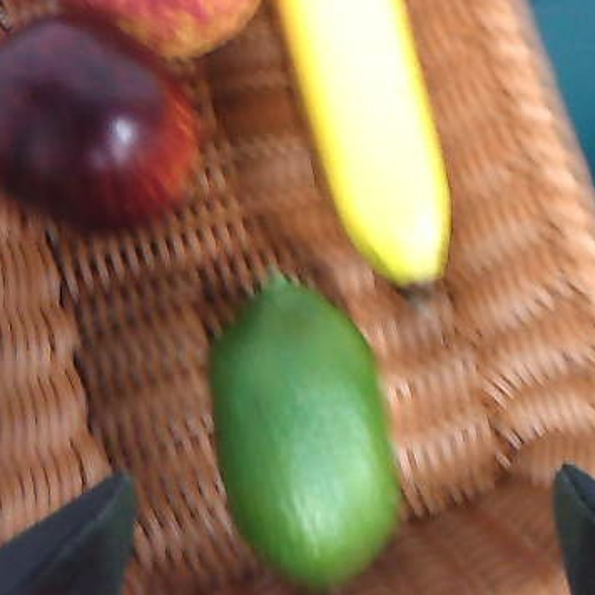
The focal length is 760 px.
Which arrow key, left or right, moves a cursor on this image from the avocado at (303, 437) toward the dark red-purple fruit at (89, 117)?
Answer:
Left.
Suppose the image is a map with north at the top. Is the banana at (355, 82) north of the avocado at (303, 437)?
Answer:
Yes.
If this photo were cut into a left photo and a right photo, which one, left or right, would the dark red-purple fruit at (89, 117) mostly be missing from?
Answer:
Right.
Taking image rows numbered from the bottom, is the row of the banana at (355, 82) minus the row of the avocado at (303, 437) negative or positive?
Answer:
Positive.
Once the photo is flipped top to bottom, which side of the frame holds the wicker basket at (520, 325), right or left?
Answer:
Right.
